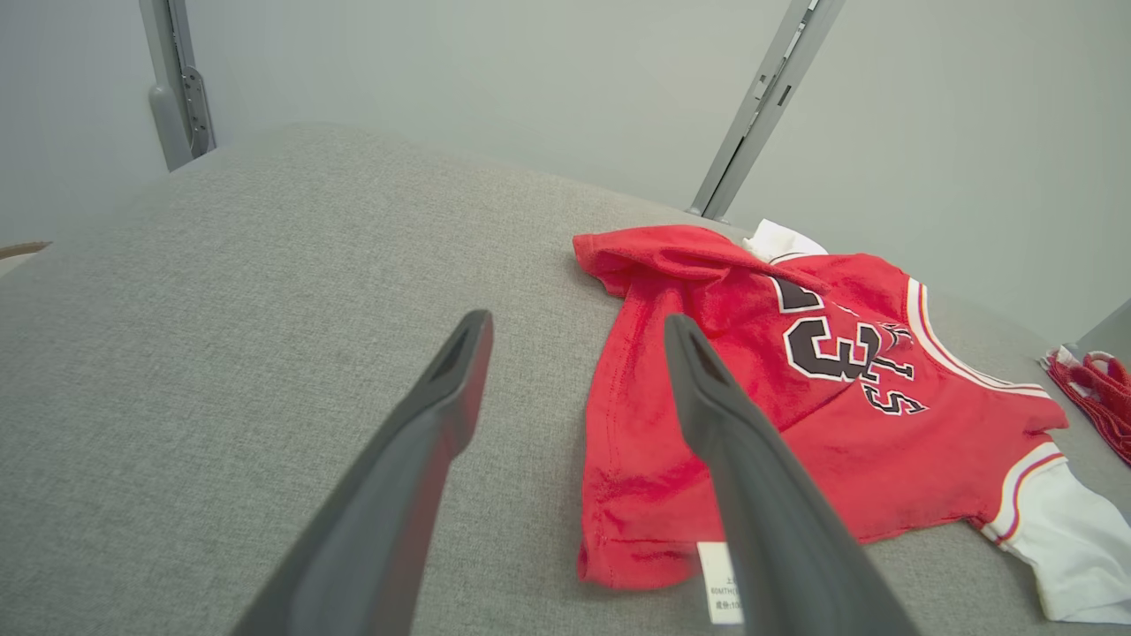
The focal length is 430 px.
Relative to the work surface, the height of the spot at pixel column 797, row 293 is 2 in.
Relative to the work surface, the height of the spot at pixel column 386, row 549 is 5 in.
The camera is 8 in above the work surface.
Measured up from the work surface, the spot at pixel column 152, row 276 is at 0 in.
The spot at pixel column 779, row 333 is 1 in above the work surface.
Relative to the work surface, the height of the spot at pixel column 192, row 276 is 0 in.
